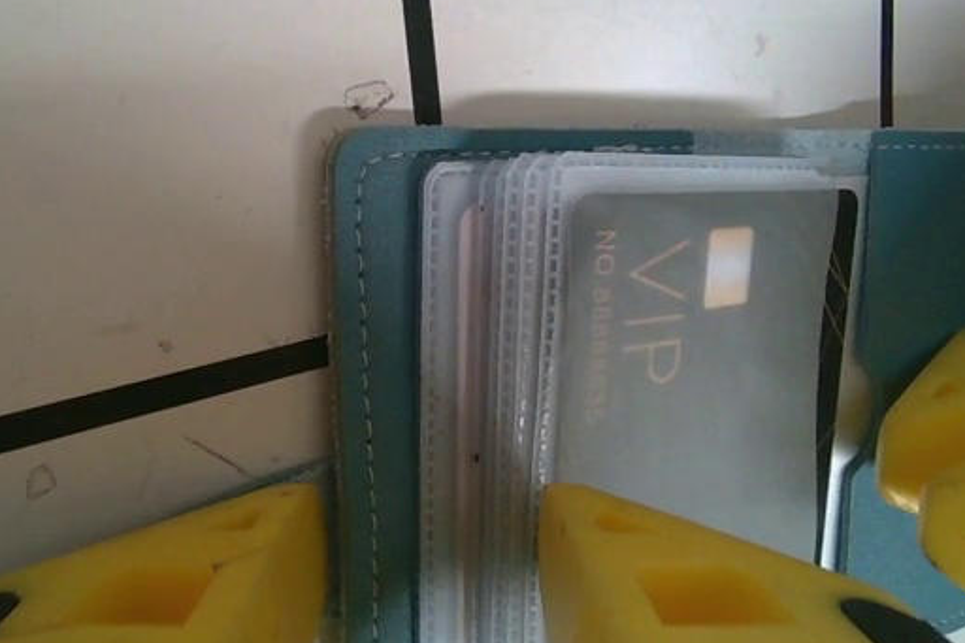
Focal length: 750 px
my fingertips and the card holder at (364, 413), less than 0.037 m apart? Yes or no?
Yes

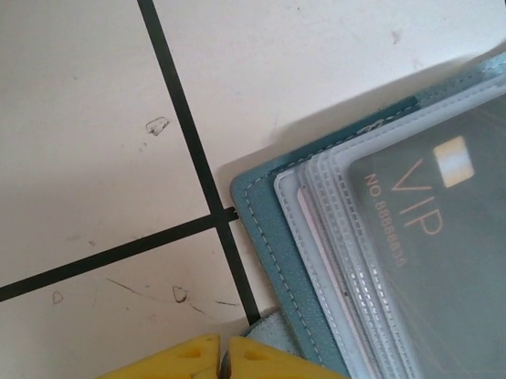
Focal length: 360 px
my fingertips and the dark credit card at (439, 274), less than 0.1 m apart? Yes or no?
Yes

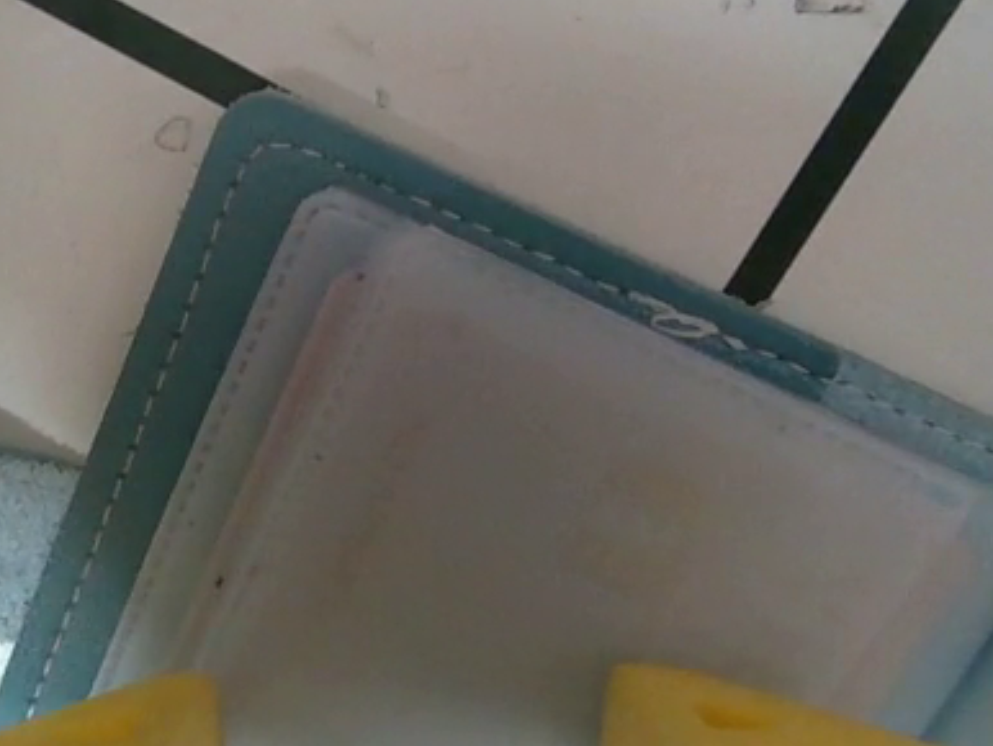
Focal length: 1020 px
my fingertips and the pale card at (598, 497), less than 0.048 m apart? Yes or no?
Yes

